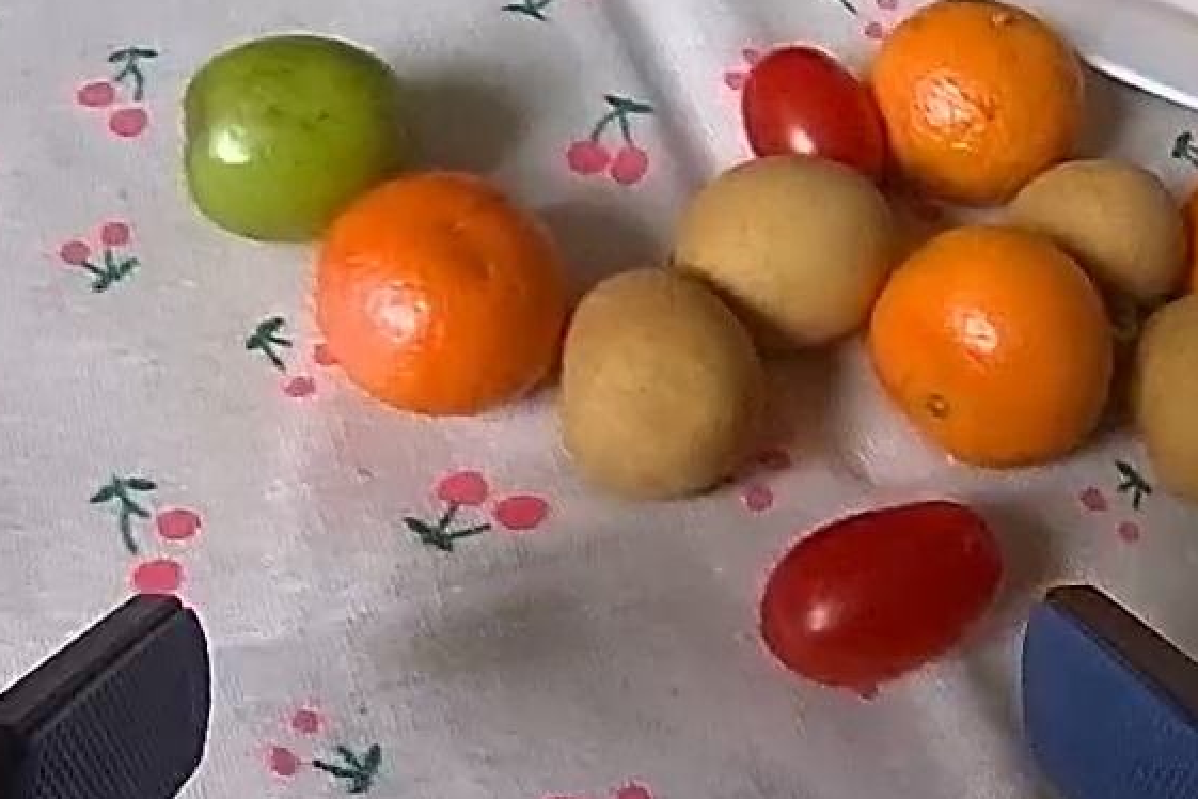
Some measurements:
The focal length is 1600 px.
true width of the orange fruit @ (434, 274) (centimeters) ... 3.3
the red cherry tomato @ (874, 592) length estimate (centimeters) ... 3.2
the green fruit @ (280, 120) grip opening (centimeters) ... 3.0
